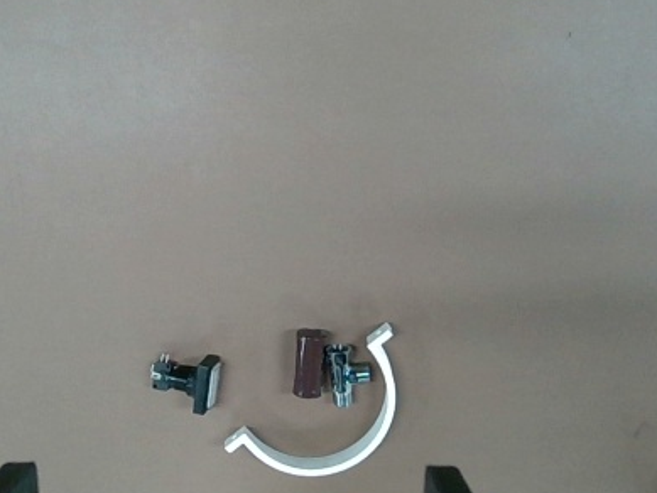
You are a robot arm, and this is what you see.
Does the white curved plastic clip seen at <342, 461> fall at a range of less than 300 mm from the camera? (yes/no)
It may not be in the frame, in which case answer absent.
Answer: No
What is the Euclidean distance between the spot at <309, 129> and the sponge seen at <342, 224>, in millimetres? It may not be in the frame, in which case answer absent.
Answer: absent
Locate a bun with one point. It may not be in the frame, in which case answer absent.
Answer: absent
distance camera the spot at <144, 196>
Use millimetres.
Answer: 602 mm or so.
